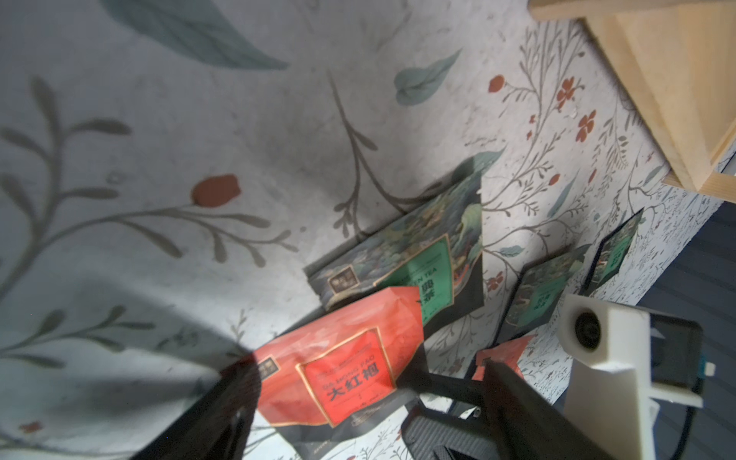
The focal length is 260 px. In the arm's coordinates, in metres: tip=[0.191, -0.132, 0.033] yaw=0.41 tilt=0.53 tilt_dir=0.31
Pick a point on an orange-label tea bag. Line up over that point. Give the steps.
Orange-label tea bag: at (342, 359)
Where the gripper would land: (346, 338)
Gap right in the image ≈ -0.003 m
Gap up in the image ≈ -0.011 m
Image right, in the arm's axes = (cos(yaw), sin(yaw)) = (cos(0.41), sin(0.41)) = (0.917, 0.399)
Image up, in the arm's axes = (-sin(yaw), cos(yaw)) = (-0.399, 0.917)
Move = gap right × image right + gap up × image up = -0.003 × (0.917, 0.399) + (-0.011) × (-0.399, 0.917) = (0.002, -0.011) m
New position = tip + move = (0.191, -0.132) + (0.002, -0.011) = (0.193, -0.143) m
Distance to move = √(0.002² + (-0.011)²) = 0.011 m
Already lined up (within 0.02 m)? 0.011 < 0.02, so yes
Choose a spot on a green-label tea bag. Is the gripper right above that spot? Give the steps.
Green-label tea bag: at (401, 259)
Where the gripper would land: (346, 338)
Gap right in the image ≈ 0.026 m
Gap up in the image ≈ 0.029 m
Image right, in the arm's axes = (cos(yaw), sin(yaw)) = (cos(0.41), sin(0.41)) = (0.917, 0.399)
Image up, in the arm's axes = (-sin(yaw), cos(yaw)) = (-0.399, 0.917)
Move = gap right × image right + gap up × image up = 0.026 × (0.917, 0.399) + 0.029 × (-0.399, 0.917) = (0.012, 0.037) m
New position = tip + move = (0.191, -0.132) + (0.012, 0.037) = (0.203, -0.095) m
Distance to move = √(0.012² + 0.037²) = 0.039 m
Lined up (within 0.02 m)? 0.039 ≥ 0.02, so no
